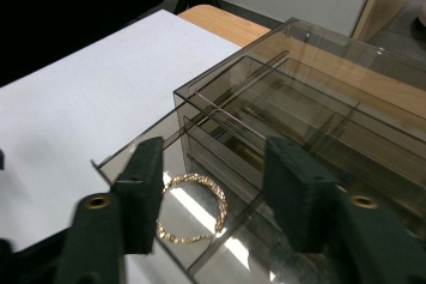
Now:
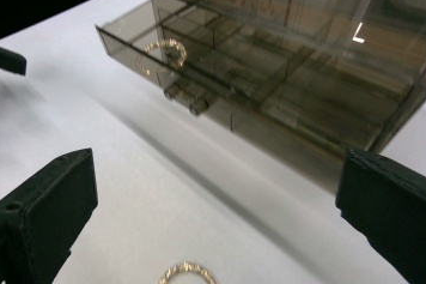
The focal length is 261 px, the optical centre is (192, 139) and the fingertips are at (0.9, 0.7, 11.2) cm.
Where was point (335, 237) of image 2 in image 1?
out of view
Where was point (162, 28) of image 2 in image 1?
[187, 137]
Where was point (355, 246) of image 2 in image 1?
out of view
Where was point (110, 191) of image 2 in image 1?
out of view
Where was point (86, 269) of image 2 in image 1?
out of view
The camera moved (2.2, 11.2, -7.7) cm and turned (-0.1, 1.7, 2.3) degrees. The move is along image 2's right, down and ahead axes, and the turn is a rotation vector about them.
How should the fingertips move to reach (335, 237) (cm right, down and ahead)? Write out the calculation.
Match in image 1: out of view, so can't triangulate
Depth by eye ~ 19.4 cm
Right of the camera ~ 10.8 cm
Down from the camera ~ 7.3 cm
From the fingertips = (right, down, depth) - fingertips = (10.8, 7.3, 19.4) - (0.9, 0.7, 11.2) = (9.9, 6.6, 8.2) cm
Between the fingers? no
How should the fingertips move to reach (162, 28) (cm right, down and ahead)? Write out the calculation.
Match in image 1: (187, 137)
Lens distortion: small
Without the rotation = (187, 137) rotated by (0.1, -1.7, -2.3) degrees = (179, 137)
Disparity in y = 137 - 28 = 109 px
Pixels from centre = 137 - 139 = -2 px
Depth = (focal length * move down - pixels from centre * move ahead) / disparity = (261 * 11.2 - (-2) * (-7.7)) / 109 = (2923.2 - 15.4) / 109 = 2907.8 / 109 = 26.7 cm
Right of the camera = (x - centre x) * depth / focal length = (162 - 192) * 26.7 / 261 = -3.1 cm
Down from the camera = (y - centre y) * depth / focal length = (28 - 139) * 26.7 / 261 = -11.4 cm
From the fingertips = (right, down, depth) - fingertips = (-3.1, -11.4, 26.7) - (0.9, 0.7, 11.2) = (-4.0, -12.1, 15.5) cm
Between the fingers? no
